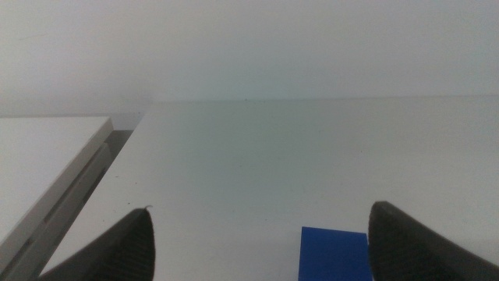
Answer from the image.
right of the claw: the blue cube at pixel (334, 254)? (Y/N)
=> Y.
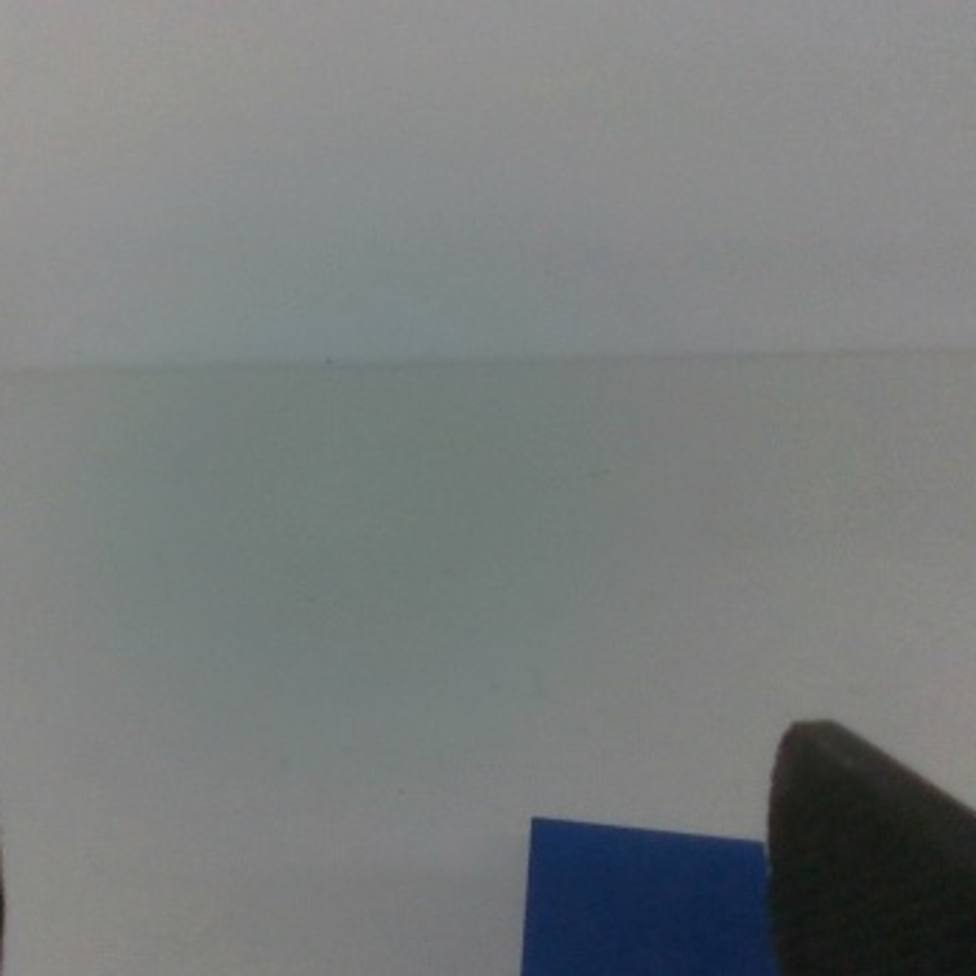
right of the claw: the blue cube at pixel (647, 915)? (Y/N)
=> Y.
